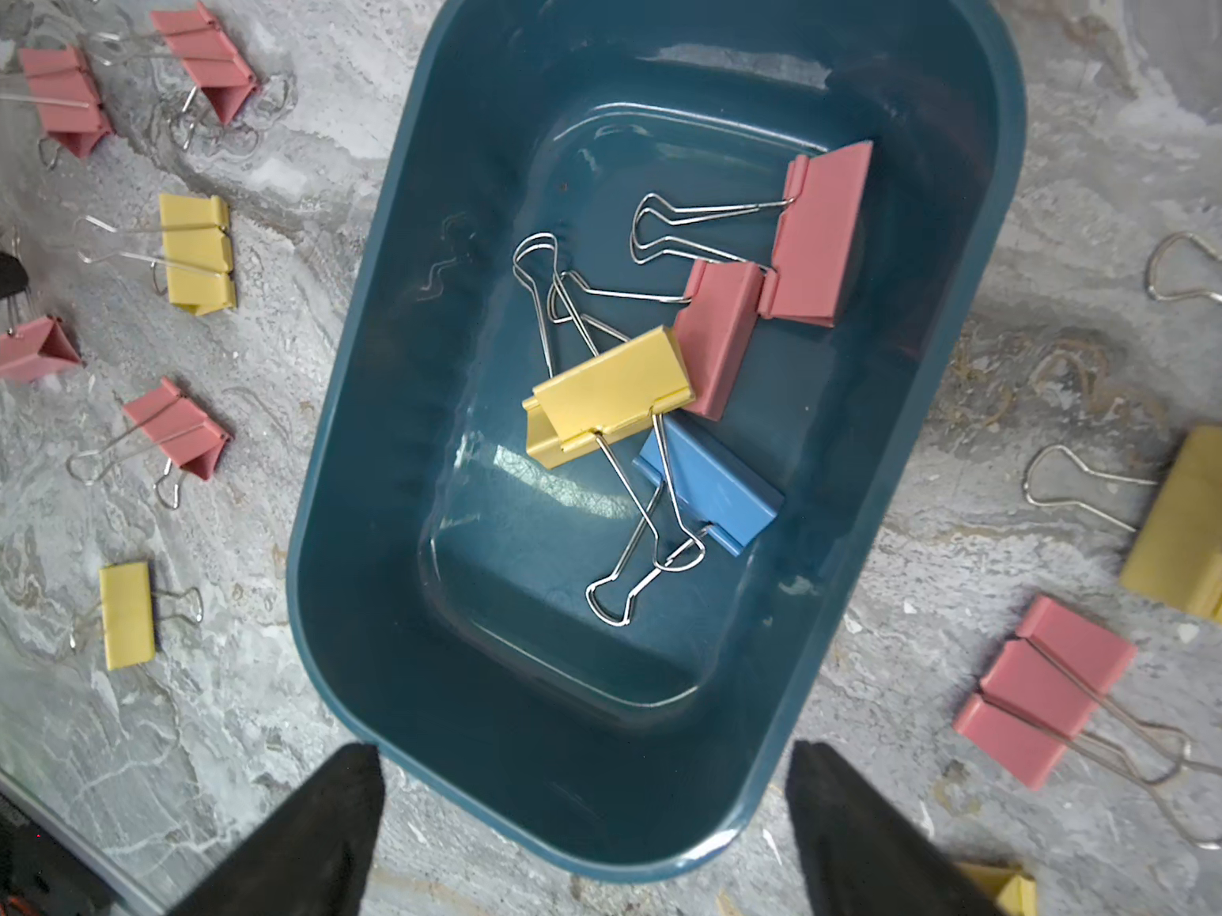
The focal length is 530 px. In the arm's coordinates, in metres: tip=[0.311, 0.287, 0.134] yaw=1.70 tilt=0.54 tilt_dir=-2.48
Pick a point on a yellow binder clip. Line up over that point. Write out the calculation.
Yellow binder clip: pixel (1207, 535)
Spot straight below the gripper: (679, 608)
Gap right in the image ≈ 0.152 m
Gap up in the image ≈ 0.034 m
Image right, in the arm's axes = (cos(yaw), sin(yaw)) = (cos(1.70), sin(1.70)) = (-0.129, 0.992)
Image up, in the arm's axes = (-sin(yaw), cos(yaw)) = (-0.992, -0.129)
Move = gap right · image right + gap up · image up = 0.152 · (-0.129, 0.992) + 0.034 · (-0.992, -0.129) = (-0.053, 0.146) m
Goal = tip + move = (0.311, 0.287) + (-0.053, 0.146) = (0.258, 0.433) m
Length of the move = √((-0.053)² + 0.146²) = 0.155 m
Already lined up (within 0.02 m)? 0.155 ≥ 0.02, so no
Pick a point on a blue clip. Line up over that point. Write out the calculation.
Blue clip: pixel (727, 496)
Spot straight below the gripper: (679, 608)
Gap right in the image ≈ 0.019 m
Gap up in the image ≈ 0.042 m
Image right, in the arm's axes = (cos(yaw), sin(yaw)) = (cos(1.70), sin(1.70)) = (-0.129, 0.992)
Image up, in the arm's axes = (-sin(yaw), cos(yaw)) = (-0.992, -0.129)
Move = gap right · image right + gap up · image up = 0.019 · (-0.129, 0.992) + 0.042 · (-0.992, -0.129) = (-0.044, 0.013) m
Goal = tip + move = (0.311, 0.287) + (-0.044, 0.013) = (0.267, 0.300) m
Length of the move = √((-0.044)² + 0.013²) = 0.046 m
Already lined up (within 0.02 m)? 0.046 ≥ 0.02, so no
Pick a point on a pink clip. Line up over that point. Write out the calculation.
Pink clip: pixel (817, 222)
Spot straight below the gripper: (679, 608)
Gap right in the image ≈ 0.048 m
Gap up in the image ≈ 0.128 m
Image right, in the arm's axes = (cos(yaw), sin(yaw)) = (cos(1.70), sin(1.70)) = (-0.129, 0.992)
Image up, in the arm's axes = (-sin(yaw), cos(yaw)) = (-0.992, -0.129)
Move = gap right · image right + gap up · image up = 0.048 · (-0.129, 0.992) + 0.128 · (-0.992, -0.129) = (-0.133, 0.031) m
Goal = tip + move = (0.311, 0.287) + (-0.133, 0.031) = (0.178, 0.318) m
Length of the move = √((-0.133)² + 0.031²) = 0.137 m
Already lined up (within 0.02 m)? 0.137 ≥ 0.02, so no
